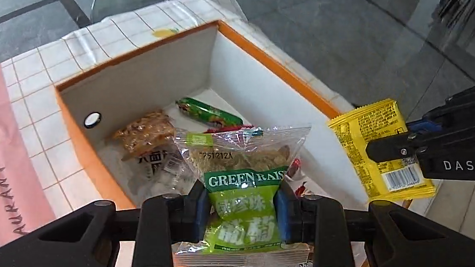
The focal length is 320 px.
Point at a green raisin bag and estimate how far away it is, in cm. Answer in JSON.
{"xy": [240, 167], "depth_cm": 13.8}
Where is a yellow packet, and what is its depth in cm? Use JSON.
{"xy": [392, 180], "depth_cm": 20.9}
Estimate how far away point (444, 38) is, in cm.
182.4
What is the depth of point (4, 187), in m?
0.272
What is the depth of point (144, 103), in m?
0.362
